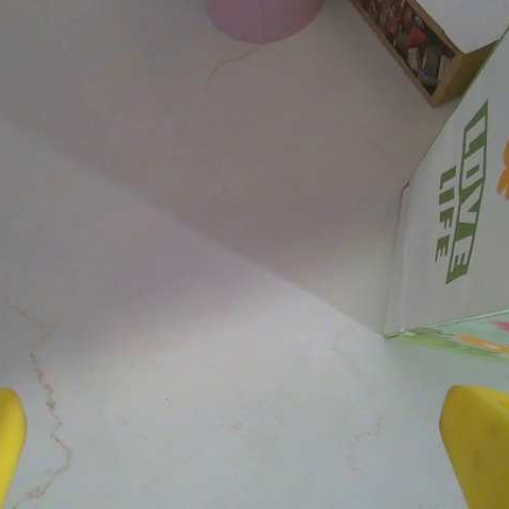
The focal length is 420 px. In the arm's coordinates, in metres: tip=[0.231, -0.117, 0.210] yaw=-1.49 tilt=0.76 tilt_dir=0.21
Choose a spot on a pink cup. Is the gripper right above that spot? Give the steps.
Pink cup: at (246, 20)
Where the gripper would land: (266, 392)
Offset right in the picture ≈ -0.003 m
Offset up in the picture ≈ 0.285 m
Picture right, in the arm's axes = (cos(yaw), sin(yaw)) = (cos(-1.49), sin(-1.49)) = (0.081, -0.997)
Picture up, in the arm's axes = (-sin(yaw), cos(yaw)) = (0.997, 0.081)
Move = offset right × picture right + offset up × picture up = -0.003 × (0.081, -0.997) + 0.285 × (0.997, 0.081) = (0.284, 0.026) m
Target = tip + move = (0.231, -0.117) + (0.284, 0.026) = (0.515, -0.091) m
Length of the move = √(0.284² + 0.026²) = 0.285 m
Lined up (within 0.02 m)? 0.285 ≥ 0.02, so no
